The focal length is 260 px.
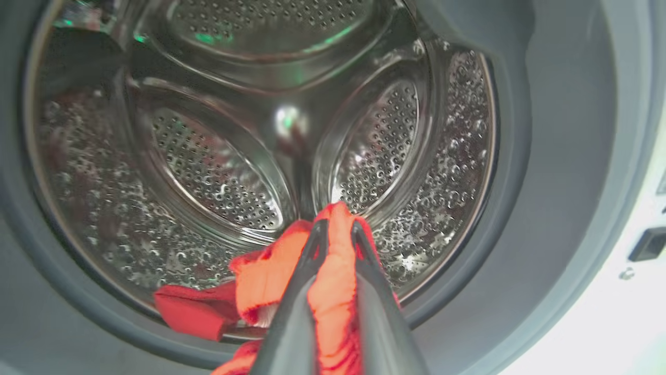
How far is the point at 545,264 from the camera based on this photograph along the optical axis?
12.4 cm

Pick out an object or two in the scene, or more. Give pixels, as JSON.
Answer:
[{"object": "washing machine", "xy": [614, 313]}, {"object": "grey rubber ring", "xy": [561, 182]}, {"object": "clothes", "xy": [265, 276]}, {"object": "perforated steel drum", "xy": [207, 177]}]

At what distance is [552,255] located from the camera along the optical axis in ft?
0.397
